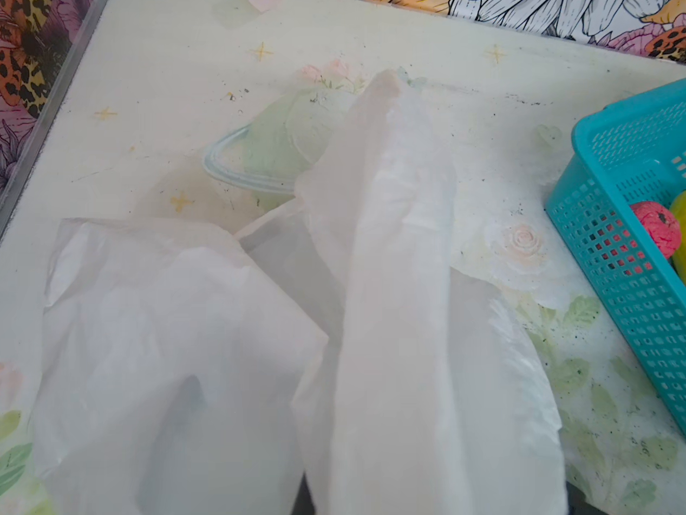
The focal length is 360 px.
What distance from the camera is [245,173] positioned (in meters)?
0.40

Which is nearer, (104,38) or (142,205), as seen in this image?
(142,205)

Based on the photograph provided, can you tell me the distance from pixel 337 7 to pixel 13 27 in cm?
38.4

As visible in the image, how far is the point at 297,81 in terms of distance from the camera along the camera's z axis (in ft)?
1.50

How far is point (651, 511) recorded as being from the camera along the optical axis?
345mm

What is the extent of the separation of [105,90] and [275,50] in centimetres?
20.7

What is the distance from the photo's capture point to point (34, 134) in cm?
42.7

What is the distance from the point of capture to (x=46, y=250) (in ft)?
1.12

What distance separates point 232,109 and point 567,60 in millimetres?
487

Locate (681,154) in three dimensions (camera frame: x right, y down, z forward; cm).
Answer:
(42.6, -12.2, 46.9)

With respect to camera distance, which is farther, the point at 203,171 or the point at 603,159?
the point at 603,159

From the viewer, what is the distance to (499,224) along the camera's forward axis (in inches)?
16.85

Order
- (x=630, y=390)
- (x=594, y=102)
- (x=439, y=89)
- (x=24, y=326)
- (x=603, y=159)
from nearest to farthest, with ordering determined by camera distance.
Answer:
(x=24, y=326)
(x=630, y=390)
(x=603, y=159)
(x=439, y=89)
(x=594, y=102)

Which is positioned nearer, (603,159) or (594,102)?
(603,159)

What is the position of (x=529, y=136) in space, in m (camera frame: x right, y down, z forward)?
(0.243, -0.148, 0.481)

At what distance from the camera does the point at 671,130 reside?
1.491 ft

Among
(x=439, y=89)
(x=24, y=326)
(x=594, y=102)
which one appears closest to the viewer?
(x=24, y=326)

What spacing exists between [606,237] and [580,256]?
0.165 ft

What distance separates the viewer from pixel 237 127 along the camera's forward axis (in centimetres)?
42.0

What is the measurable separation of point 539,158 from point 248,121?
365mm

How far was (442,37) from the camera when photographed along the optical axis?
1.716 feet

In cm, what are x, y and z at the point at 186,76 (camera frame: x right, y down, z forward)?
(-18.9, -20.4, 43.4)

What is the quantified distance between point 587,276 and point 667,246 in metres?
0.07
